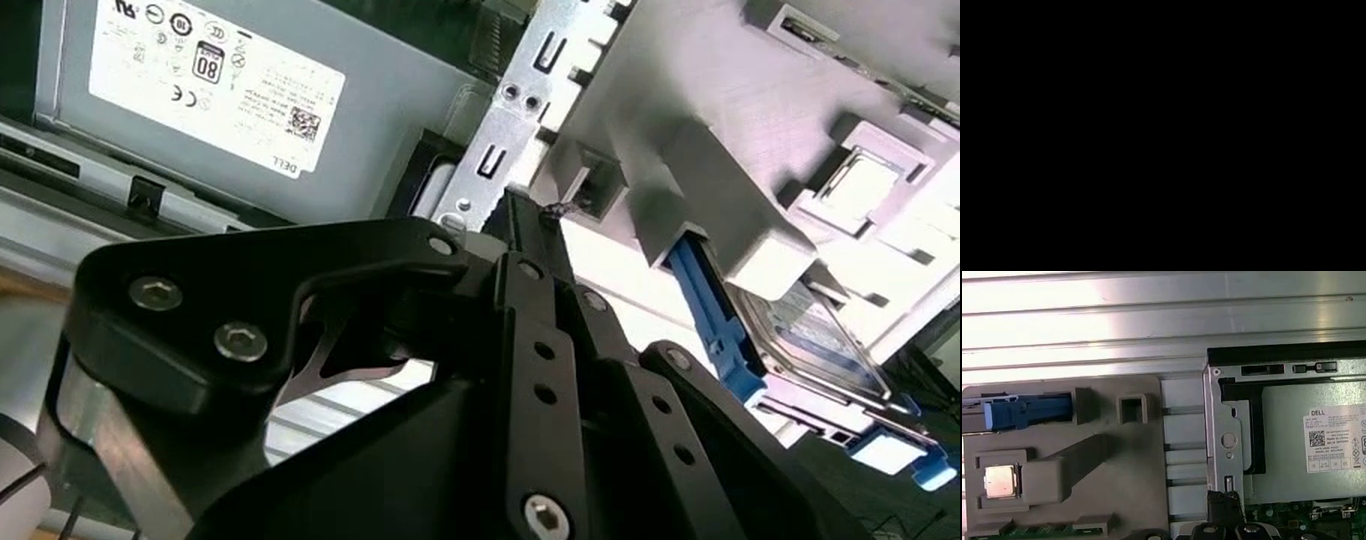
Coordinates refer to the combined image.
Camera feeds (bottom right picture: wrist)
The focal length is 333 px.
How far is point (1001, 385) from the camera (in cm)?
36.3
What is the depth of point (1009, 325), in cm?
37.0
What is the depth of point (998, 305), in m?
0.371
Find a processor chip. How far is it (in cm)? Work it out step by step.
Pixel: (1000, 481)
Edge pixels: (984, 481), (1016, 481)
Size in pixels = 1016 - 984 = 32 px
Actual size ≈ 3.3 cm
Distance from the camera = focal length · actual size / size in pixels = 333 · 3.3 / 32 = 34.3 cm
